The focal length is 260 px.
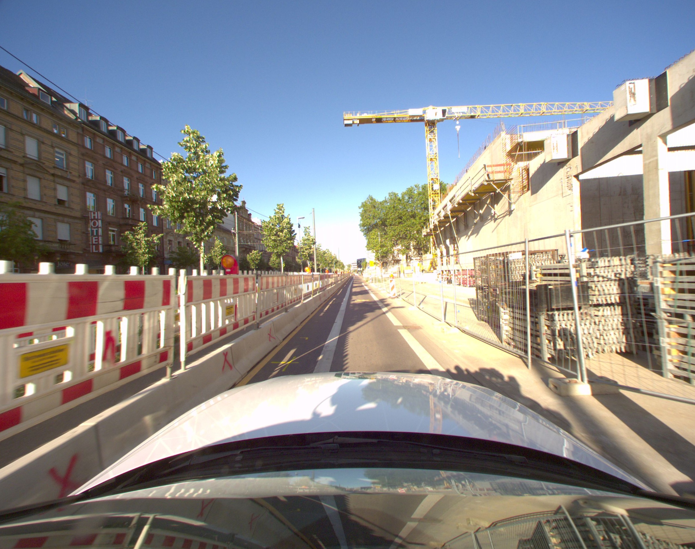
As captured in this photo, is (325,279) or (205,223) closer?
(205,223)

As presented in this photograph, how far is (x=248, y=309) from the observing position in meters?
4.65

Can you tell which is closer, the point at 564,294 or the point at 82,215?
the point at 564,294

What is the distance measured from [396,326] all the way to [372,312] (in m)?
2.73

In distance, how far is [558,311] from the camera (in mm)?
4281

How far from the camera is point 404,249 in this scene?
68365mm

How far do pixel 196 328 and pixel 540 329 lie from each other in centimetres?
509

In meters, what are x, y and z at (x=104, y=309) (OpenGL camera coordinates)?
(-1.89, -0.28, -1.99)

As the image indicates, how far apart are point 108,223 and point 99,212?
1.43 meters

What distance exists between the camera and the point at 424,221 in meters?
62.8

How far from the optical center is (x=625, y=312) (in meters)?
4.26

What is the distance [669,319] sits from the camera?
3419 mm

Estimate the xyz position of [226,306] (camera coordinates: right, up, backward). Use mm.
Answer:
(-1853, -483, -3829)

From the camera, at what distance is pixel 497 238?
20166 millimetres

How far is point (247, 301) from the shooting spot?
4.65 metres

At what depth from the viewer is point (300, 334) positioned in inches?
262

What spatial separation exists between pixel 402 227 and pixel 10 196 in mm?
58018

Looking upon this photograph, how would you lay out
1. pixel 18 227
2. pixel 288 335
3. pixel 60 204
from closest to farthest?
pixel 288 335 → pixel 18 227 → pixel 60 204

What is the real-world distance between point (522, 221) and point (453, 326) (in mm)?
13604

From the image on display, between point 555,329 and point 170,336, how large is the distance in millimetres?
5309

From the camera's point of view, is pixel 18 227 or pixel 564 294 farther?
pixel 18 227

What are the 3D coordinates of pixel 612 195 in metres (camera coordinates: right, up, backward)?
(15.36, 4.53, -15.36)

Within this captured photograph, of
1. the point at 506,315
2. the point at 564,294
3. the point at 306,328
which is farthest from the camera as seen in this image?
the point at 306,328
